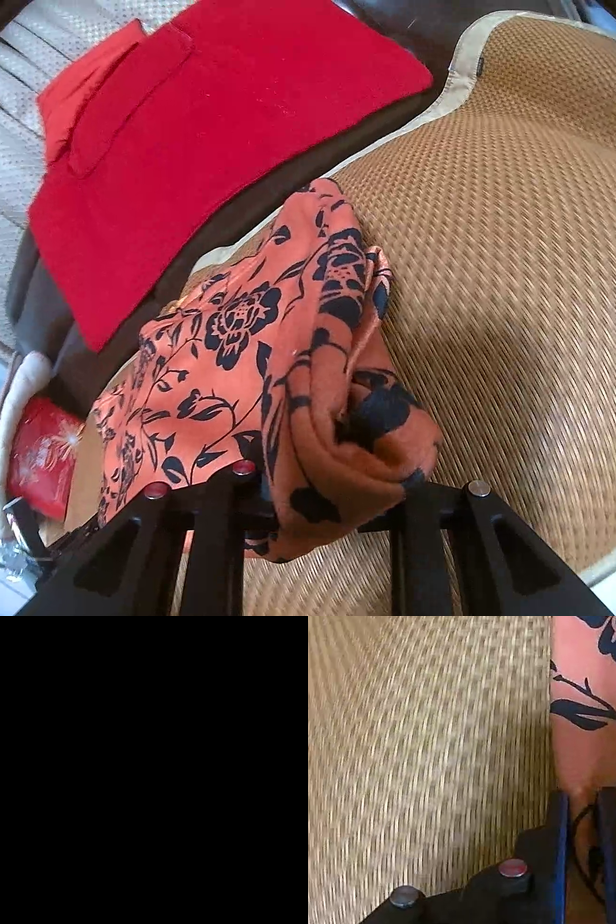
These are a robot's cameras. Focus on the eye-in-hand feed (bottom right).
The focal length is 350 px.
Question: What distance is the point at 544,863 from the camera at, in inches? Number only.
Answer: 3.4

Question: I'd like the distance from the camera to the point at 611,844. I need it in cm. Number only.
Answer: 8.6

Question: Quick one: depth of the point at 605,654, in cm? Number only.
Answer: 13.1

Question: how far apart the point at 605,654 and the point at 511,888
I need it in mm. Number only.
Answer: 105

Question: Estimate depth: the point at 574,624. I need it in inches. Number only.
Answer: 5.8

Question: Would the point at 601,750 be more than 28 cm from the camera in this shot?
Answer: no

